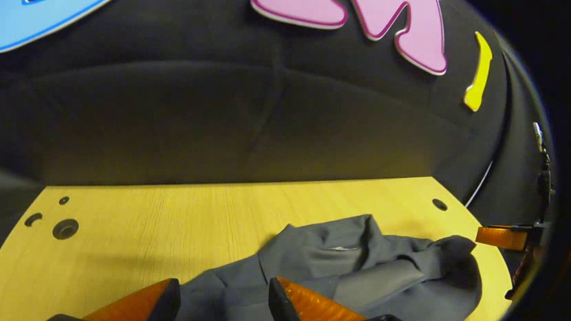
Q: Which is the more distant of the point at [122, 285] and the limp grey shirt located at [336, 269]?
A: limp grey shirt located at [336, 269]
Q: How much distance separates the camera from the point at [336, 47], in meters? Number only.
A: 0.241
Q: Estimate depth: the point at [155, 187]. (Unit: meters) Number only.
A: 0.345
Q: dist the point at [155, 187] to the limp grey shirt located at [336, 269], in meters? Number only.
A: 0.344
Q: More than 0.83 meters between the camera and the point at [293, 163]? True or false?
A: false
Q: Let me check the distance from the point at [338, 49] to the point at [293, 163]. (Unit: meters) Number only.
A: 0.222
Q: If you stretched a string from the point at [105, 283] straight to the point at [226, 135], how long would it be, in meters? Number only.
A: 0.286
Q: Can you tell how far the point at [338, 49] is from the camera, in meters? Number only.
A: 0.243
